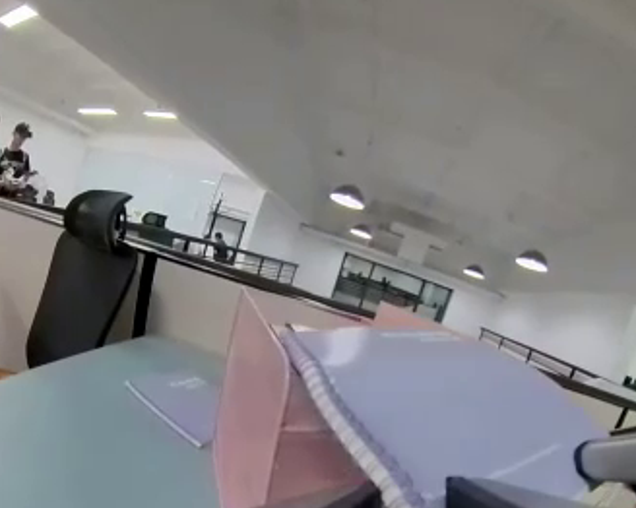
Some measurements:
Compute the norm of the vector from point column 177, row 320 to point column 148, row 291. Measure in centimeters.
Just about 14.1 cm.

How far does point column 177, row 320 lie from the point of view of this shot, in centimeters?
Approximately 93.9 cm.

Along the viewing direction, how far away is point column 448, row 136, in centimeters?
About 357.8 cm from the camera.

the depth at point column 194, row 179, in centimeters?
The camera is 544.8 cm from point column 194, row 179.

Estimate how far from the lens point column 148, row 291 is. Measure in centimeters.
The camera is 95.8 cm from point column 148, row 291.

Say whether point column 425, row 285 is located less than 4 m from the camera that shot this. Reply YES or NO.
NO

